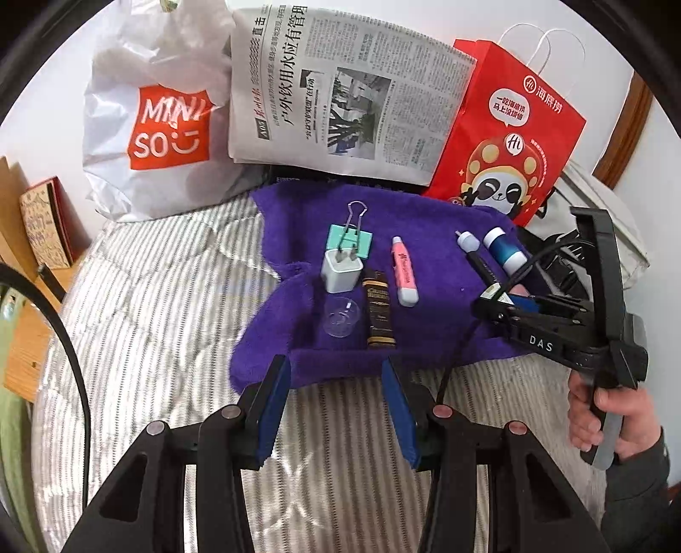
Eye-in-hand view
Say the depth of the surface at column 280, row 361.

10.5 centimetres.

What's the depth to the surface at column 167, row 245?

23.2 centimetres.

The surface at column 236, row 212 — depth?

27.8 centimetres.

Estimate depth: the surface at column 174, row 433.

6.7 centimetres.

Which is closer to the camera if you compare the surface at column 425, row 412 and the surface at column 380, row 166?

The surface at column 425, row 412.

